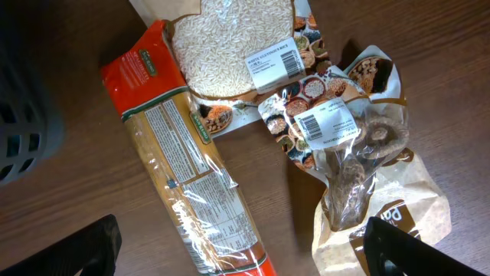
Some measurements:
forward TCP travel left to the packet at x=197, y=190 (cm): 12.2
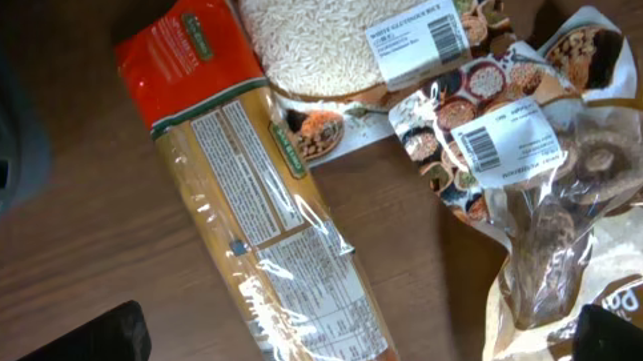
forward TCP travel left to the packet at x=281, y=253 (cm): 12.2
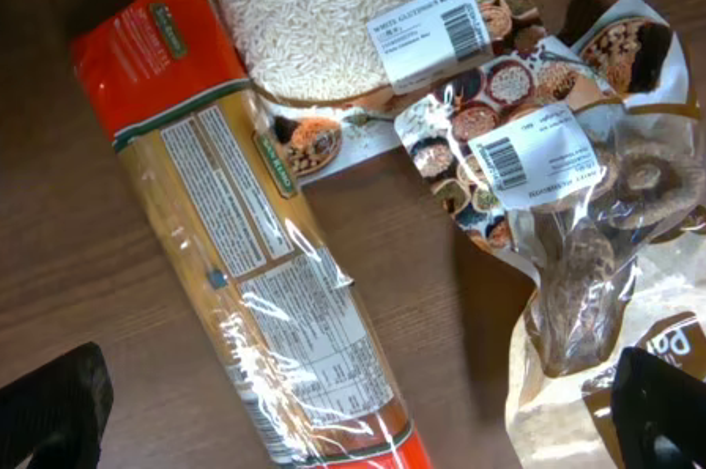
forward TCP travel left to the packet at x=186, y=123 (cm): 14.1
